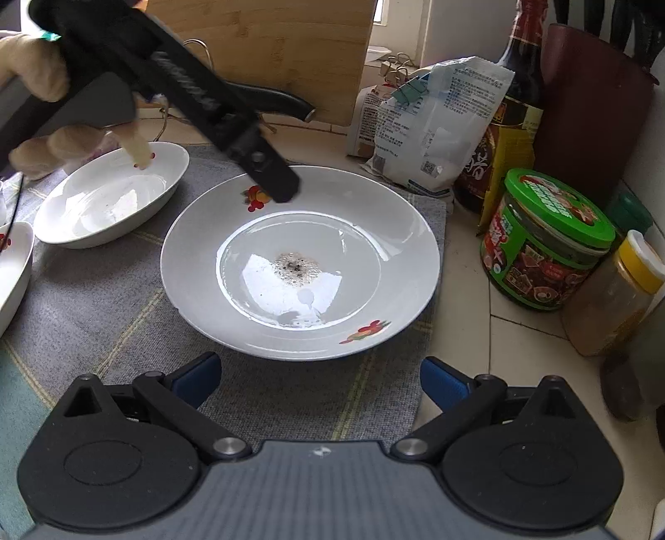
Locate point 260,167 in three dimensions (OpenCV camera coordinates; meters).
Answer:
(-0.029, -0.057, 0.141)

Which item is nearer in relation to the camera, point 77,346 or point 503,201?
point 77,346

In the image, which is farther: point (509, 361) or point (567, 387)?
point (509, 361)

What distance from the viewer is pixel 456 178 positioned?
0.879ft

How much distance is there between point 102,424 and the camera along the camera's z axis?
0.171ft

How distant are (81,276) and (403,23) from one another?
0.51 meters

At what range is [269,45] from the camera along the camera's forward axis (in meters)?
0.27

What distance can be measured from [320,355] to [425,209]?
182 millimetres

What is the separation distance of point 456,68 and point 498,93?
0.144 feet

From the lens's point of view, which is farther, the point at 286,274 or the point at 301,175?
the point at 301,175

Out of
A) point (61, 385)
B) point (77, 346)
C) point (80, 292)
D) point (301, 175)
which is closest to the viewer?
point (61, 385)

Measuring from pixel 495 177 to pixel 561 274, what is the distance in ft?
0.33

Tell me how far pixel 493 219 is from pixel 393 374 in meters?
0.16

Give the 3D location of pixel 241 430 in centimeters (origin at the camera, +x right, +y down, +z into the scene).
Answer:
(-4.1, 7.5, 14.5)

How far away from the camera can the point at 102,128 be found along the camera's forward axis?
0.414 feet

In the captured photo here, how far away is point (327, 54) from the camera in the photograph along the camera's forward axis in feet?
0.86

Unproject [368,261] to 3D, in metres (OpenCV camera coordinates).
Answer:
(0.033, -0.016, 0.218)

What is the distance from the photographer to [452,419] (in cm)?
6.5

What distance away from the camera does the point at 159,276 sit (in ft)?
0.69

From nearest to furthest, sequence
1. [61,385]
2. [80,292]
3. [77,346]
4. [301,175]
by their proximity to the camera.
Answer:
[61,385]
[77,346]
[80,292]
[301,175]

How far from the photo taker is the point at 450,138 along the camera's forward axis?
0.800 feet

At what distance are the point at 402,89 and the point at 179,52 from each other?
0.759 ft

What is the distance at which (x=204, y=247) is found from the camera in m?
0.21
